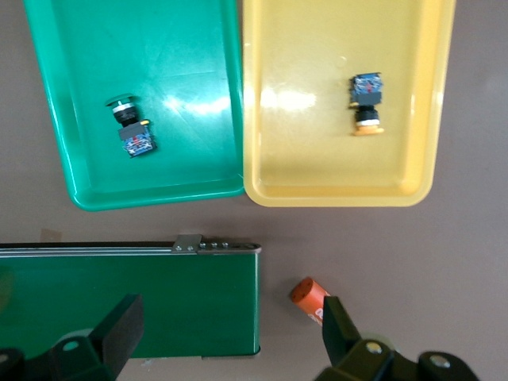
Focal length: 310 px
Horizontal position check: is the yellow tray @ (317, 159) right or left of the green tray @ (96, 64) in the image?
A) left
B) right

B)

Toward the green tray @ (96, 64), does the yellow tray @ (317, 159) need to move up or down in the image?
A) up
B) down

A)

